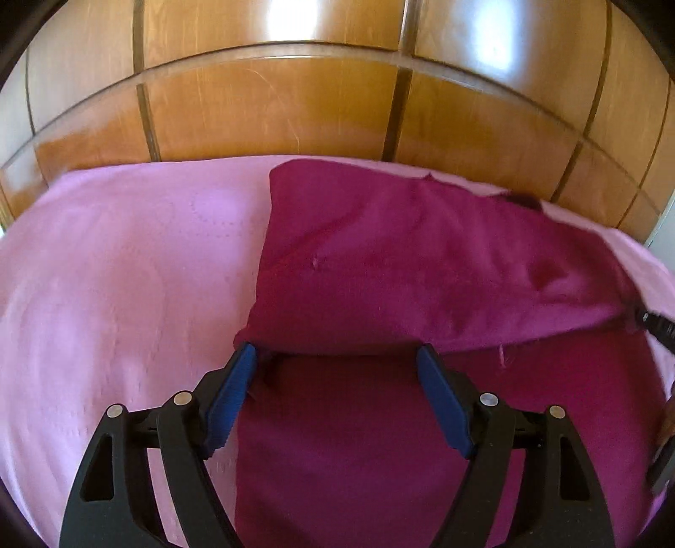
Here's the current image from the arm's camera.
Q1. Give the depth of the spot at pixel [160, 295] relative to the camera. Use m. Leave out the unit.
A1. 0.150

Q2. Give the depth of the pink bedsheet located at [127, 295] relative to the camera. Use m. Leave out the unit.
A2. 0.145

Q3. Give the depth of the spot at pixel [366, 175] relative to the camera. Use m. Leave out the unit.
A3. 0.187

Q4. Give the depth of the spot at pixel [447, 141] relative to the camera. Use m. Leave out the unit.
A4. 0.320

Q5. Give the depth of the spot at pixel [440, 489] relative to the camera. Use m. Leave out the unit.
A5. 0.085

Q6. Give the depth of the spot at pixel [364, 146] relative to the camera. Use m. Leave out the unit.
A6. 0.339

